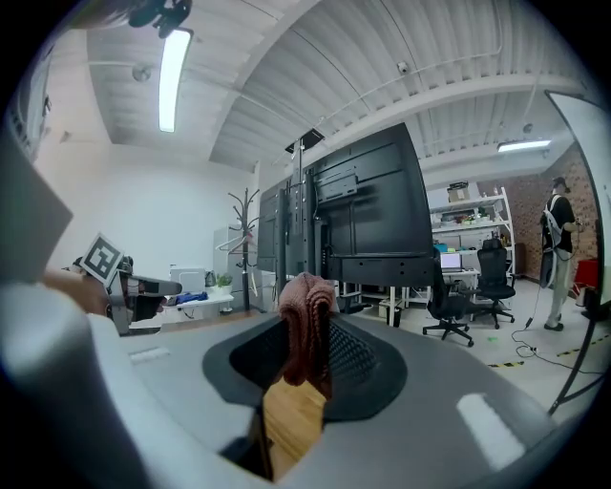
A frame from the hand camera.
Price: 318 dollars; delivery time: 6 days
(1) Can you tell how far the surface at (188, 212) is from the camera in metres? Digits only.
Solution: 1.82
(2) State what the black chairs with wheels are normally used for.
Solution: They are normally used for sitting at a desk.
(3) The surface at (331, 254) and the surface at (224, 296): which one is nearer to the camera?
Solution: surface at (331, 254)
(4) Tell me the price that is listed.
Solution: The listed price is 318 dollars.
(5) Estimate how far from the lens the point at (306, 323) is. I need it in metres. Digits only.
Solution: 0.09
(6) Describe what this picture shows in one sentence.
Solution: A fisheye view from a gripper holding a folded reddish-brown cloth in a bright workspace with large black screens, office chairs, shelves and a person standing on the right.
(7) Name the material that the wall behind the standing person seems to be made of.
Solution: Brick
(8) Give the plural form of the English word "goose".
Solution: Geese
